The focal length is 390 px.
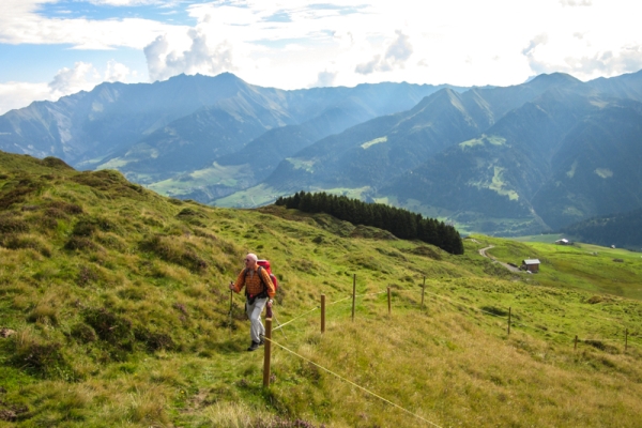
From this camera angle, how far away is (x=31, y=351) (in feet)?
36.8

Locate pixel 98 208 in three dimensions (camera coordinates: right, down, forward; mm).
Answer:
(-14900, -395, 26250)

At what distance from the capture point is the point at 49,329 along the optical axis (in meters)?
12.5

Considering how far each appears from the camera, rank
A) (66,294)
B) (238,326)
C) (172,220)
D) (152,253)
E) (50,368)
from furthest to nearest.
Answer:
(172,220), (152,253), (238,326), (66,294), (50,368)

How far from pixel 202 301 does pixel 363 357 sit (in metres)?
7.86

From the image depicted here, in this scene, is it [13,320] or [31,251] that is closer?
[13,320]

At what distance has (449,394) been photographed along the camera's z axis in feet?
52.0

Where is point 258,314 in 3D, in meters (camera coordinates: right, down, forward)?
(-2.48, 3.96, 15.48)

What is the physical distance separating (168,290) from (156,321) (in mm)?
3129

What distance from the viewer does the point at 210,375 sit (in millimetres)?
12695

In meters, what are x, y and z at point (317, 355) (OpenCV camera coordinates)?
(-0.13, 5.11, 14.09)

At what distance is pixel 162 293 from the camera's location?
683 inches

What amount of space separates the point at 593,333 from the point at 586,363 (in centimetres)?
1144

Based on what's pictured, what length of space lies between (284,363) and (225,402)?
2.85 metres

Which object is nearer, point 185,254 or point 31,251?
point 31,251

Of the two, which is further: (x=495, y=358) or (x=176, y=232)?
(x=176, y=232)

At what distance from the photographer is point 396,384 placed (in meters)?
14.7

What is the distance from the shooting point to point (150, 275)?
19.1m

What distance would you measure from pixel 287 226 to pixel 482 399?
57188 mm

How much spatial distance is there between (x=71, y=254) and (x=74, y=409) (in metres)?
10.5

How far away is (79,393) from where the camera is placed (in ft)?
32.4

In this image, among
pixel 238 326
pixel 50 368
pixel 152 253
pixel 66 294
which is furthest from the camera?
pixel 152 253

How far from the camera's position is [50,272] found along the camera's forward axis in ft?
51.5
